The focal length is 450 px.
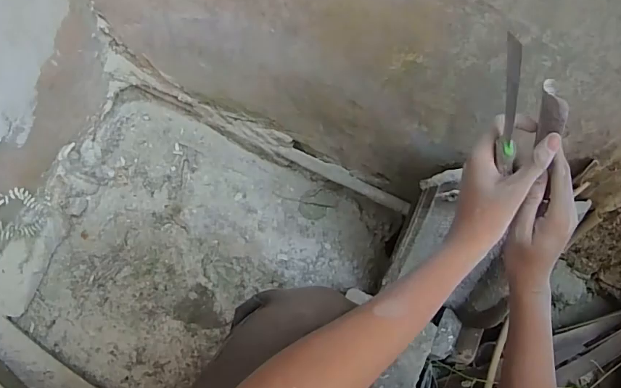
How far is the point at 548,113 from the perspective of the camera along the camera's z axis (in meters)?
0.368

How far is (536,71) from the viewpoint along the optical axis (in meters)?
0.453

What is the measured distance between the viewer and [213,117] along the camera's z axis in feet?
2.849

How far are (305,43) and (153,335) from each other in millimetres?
596

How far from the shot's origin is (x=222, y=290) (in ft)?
2.727

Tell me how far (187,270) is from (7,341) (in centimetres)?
40.3

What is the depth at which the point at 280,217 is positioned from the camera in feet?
2.930

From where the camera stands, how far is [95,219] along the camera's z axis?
83.9cm

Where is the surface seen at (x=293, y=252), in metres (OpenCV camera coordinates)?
(-0.032, 0.113, 0.872)

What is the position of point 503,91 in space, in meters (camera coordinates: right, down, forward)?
(0.246, -0.114, 0.508)

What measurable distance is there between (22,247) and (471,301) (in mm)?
894

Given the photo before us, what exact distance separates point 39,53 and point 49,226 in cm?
35.9

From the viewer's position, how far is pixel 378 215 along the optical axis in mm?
938

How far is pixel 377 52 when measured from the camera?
540 millimetres

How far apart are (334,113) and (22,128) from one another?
1.729 ft

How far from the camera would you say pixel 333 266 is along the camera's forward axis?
0.879 meters

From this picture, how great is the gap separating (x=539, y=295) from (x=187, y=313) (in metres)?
0.632

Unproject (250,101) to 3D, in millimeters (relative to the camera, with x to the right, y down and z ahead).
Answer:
(-103, -162, 761)
